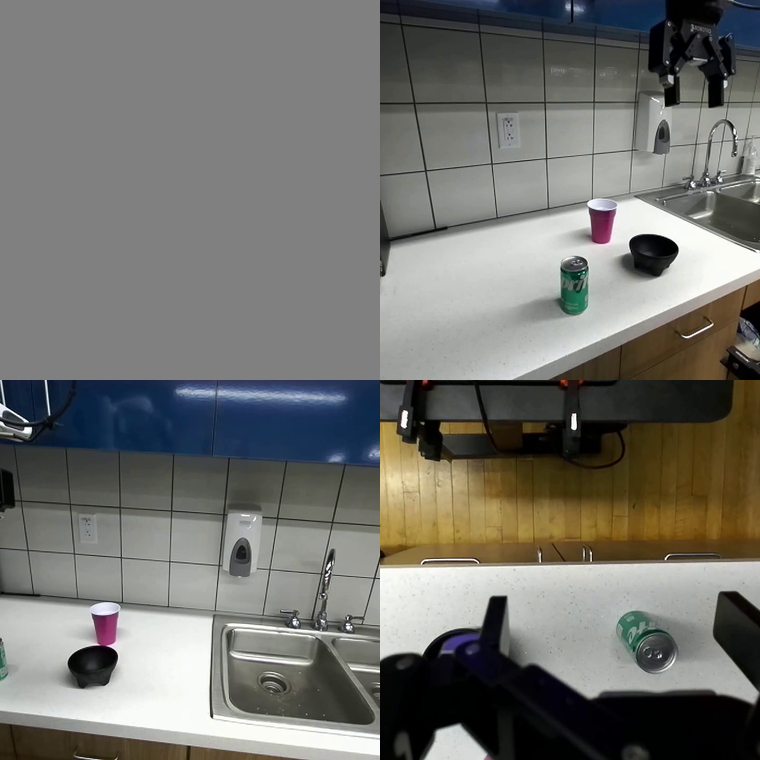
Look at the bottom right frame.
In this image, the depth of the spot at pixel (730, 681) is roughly 64cm.
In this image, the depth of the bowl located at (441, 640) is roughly 51cm.
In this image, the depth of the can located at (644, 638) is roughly 50cm.
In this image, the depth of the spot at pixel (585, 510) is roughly 141cm.
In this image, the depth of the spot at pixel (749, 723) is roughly 8cm.
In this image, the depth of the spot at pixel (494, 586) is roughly 57cm.
